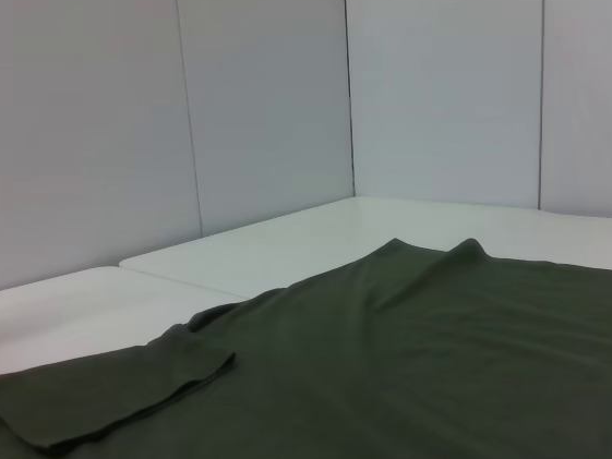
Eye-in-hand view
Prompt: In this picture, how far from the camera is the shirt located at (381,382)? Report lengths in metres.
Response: 0.52m

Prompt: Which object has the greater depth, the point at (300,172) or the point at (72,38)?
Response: the point at (300,172)

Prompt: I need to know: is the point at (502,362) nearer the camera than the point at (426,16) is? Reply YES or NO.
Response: YES

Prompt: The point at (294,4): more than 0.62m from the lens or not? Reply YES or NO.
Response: YES

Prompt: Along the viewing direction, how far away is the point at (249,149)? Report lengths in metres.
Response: 1.21m

